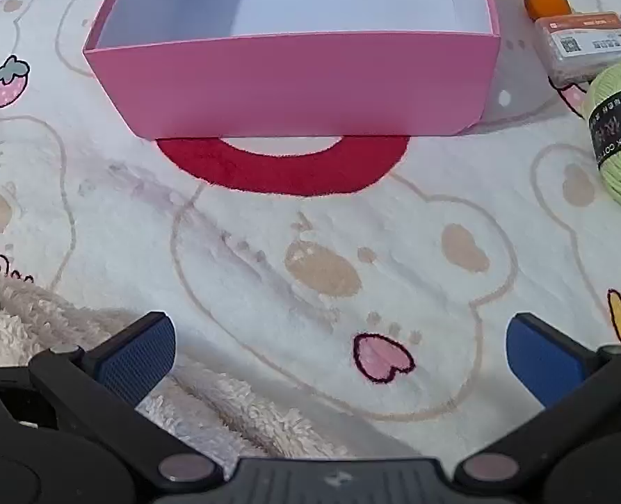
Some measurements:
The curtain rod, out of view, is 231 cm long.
Need depth of the pink box at (295, 86) from the camera.
It's 346mm away.
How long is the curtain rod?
231 cm
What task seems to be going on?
The gripper may be about to put items into the open box, but it isn't holding anything yet.
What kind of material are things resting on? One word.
Fabric
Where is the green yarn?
Right of the pink box
